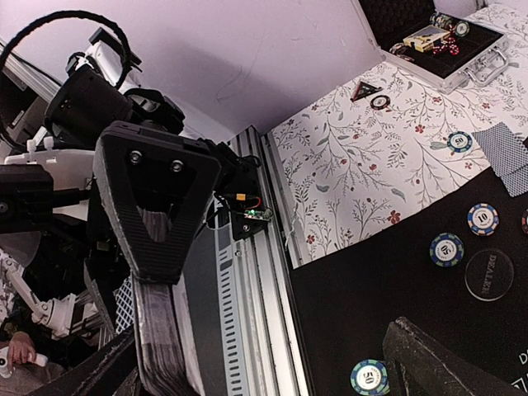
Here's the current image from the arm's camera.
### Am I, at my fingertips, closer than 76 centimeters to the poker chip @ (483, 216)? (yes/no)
yes

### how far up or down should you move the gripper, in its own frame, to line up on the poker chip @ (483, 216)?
down: 4.8 centimeters

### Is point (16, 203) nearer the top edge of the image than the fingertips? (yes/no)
yes

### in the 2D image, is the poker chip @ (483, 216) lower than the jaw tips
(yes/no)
no

